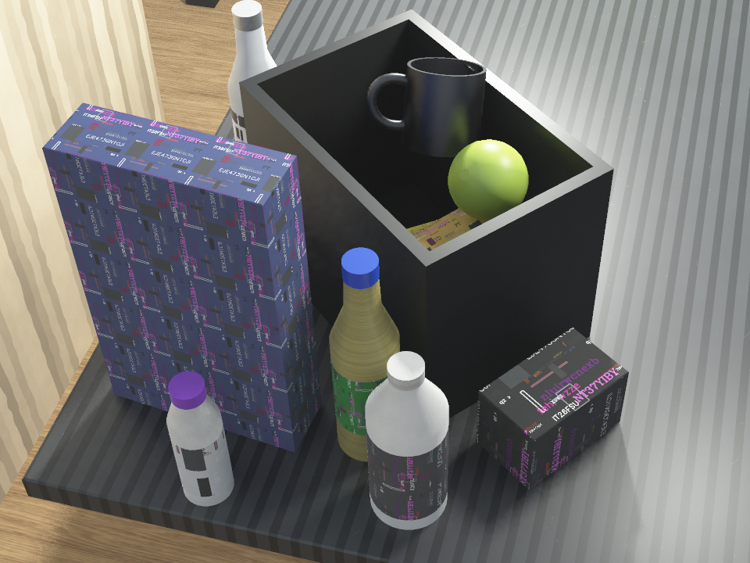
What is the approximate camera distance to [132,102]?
2049 mm

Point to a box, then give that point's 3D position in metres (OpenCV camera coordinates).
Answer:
(192, 266), at (-0.148, -0.012, 1.001)

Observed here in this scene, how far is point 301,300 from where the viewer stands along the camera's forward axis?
104.8cm

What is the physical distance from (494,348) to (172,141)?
1.174 feet

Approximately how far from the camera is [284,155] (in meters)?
0.954

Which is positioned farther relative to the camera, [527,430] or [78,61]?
[78,61]

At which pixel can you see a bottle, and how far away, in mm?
(198, 441), 1034 mm

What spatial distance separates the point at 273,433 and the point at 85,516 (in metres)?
0.796

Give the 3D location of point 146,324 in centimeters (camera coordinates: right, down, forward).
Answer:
(-20.1, 3.7, 108.6)

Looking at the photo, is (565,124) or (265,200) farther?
(565,124)

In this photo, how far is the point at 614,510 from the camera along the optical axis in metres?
1.087

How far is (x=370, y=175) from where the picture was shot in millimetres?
1340

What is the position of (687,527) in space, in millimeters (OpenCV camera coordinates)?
(271, 213, 1073)

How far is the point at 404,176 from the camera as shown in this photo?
137.4 cm

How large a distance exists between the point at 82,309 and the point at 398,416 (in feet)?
3.709

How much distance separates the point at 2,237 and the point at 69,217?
2.426ft

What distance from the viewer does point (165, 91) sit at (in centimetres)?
252.2

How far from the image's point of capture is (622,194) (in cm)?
136.7
